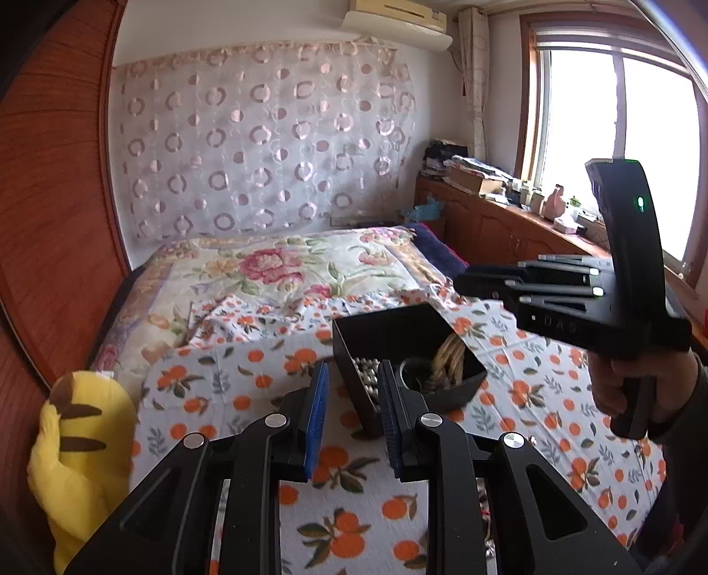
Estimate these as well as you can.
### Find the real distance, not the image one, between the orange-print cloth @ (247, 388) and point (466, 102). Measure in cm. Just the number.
249

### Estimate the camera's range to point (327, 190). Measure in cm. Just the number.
198

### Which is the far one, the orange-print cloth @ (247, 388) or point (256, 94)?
point (256, 94)

